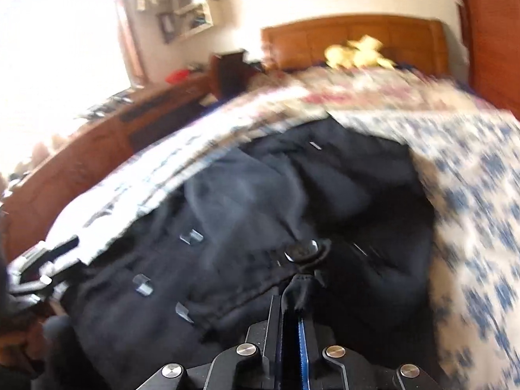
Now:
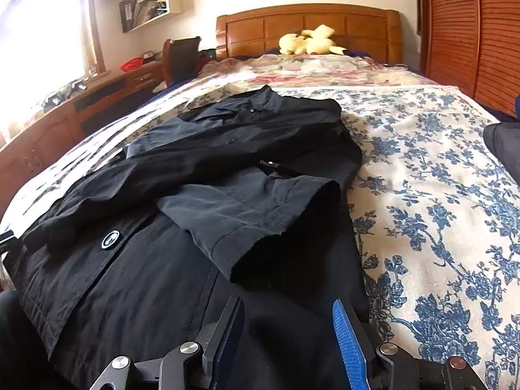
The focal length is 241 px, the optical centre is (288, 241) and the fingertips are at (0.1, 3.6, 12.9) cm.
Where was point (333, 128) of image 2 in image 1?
[408, 181]
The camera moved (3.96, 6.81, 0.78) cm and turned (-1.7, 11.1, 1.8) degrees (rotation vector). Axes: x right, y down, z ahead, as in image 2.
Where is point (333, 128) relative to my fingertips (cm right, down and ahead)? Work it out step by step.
Same point in image 1: (408, 181)
Lens distortion: too large to triangulate
Depth by eye ≈ 29.8 cm
Right of the camera ≈ 6.2 cm
Down from the camera ≈ -15.4 cm
From the fingertips = (right, down, depth) - fingertips = (6.2, -15.4, 29.8) - (0.1, 3.6, 12.9) = (6.1, -19.0, 16.9) cm
Between the fingers? no
